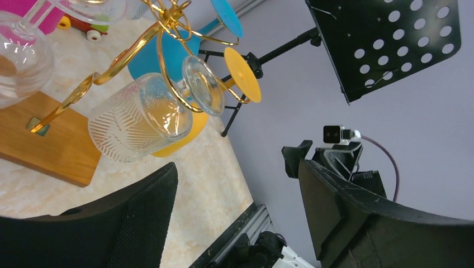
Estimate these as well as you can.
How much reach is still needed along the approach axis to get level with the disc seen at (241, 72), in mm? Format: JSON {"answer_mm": 165}
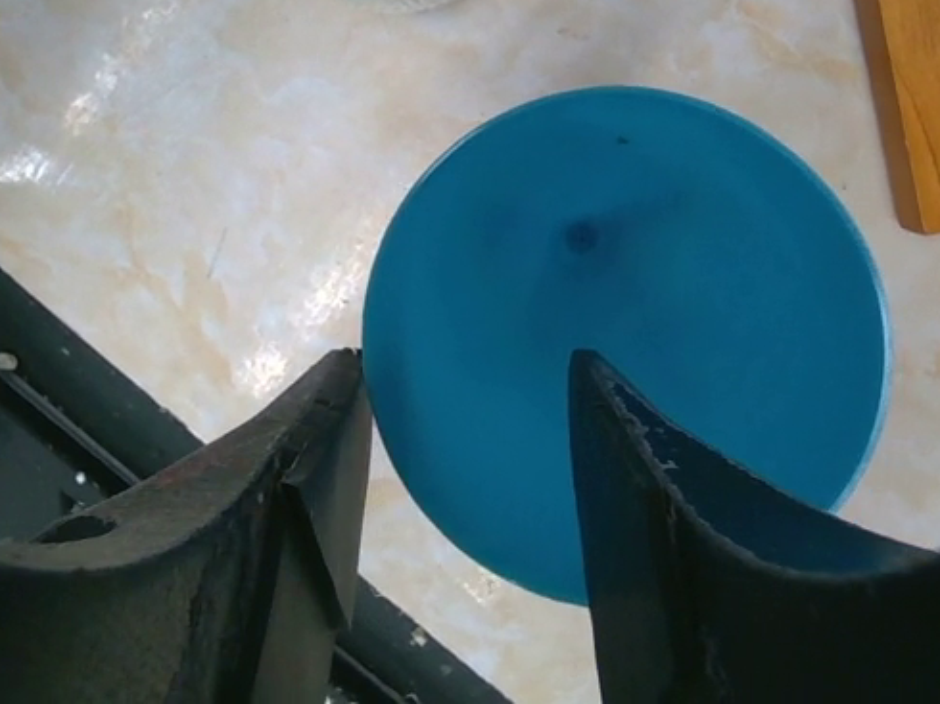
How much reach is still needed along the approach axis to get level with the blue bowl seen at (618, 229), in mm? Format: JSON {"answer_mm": 12}
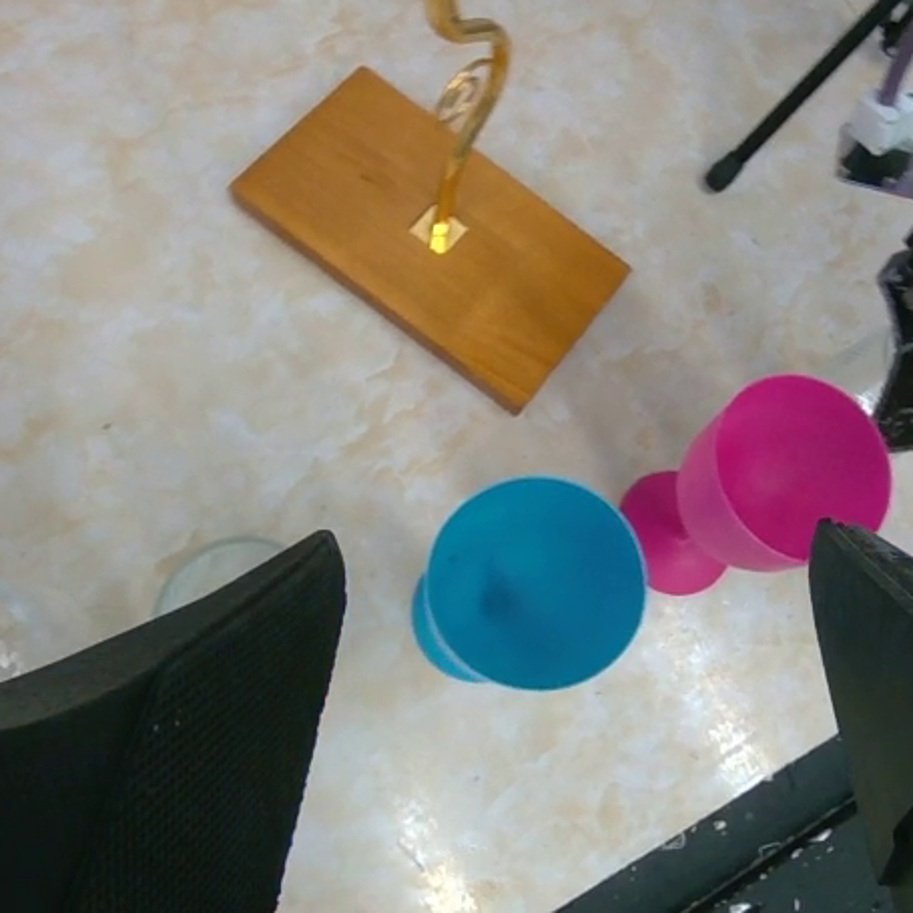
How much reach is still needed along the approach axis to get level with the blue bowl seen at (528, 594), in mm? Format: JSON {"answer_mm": 89}
